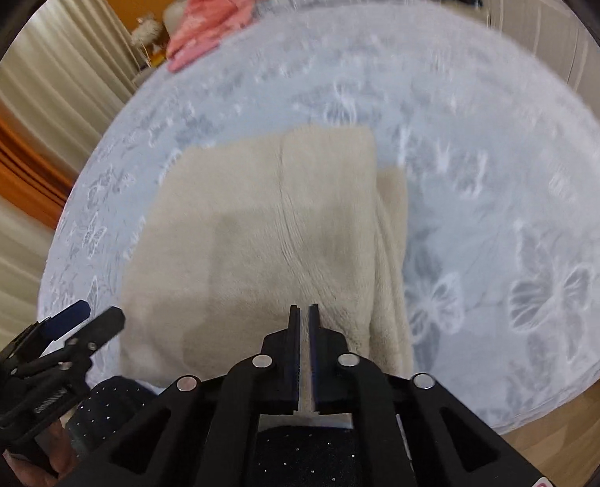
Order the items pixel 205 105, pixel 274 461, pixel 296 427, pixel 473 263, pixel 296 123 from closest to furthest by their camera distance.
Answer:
pixel 274 461, pixel 296 427, pixel 473 263, pixel 296 123, pixel 205 105

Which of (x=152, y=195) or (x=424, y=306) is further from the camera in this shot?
(x=152, y=195)

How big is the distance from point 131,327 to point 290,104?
371mm

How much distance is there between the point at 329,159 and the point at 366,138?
0.039m

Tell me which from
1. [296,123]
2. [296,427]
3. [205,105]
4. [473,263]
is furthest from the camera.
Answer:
[205,105]

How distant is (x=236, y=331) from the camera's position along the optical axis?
0.148 meters

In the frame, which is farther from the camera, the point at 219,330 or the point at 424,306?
the point at 424,306

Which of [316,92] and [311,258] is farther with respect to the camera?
[316,92]

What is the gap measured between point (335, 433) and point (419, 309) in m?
0.123

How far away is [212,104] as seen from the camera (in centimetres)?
43.3

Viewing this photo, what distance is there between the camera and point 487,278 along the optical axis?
0.554ft

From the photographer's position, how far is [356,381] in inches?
2.56

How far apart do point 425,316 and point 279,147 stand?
0.198 metres

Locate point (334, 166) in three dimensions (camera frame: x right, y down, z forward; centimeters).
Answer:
(2.7, -6.1, 18.4)

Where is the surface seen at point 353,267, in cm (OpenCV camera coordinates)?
(3.4, 1.5, 14.9)

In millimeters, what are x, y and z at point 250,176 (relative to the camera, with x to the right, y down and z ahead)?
(-44, -60, 208)

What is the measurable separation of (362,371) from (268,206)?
0.144 m

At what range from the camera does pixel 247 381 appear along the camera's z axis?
6.5 cm

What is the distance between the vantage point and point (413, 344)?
6.59 inches

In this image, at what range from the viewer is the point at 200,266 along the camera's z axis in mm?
174

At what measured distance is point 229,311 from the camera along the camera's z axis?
0.155 metres

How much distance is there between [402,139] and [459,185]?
9.0 cm

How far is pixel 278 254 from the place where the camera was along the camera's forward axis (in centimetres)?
16.7
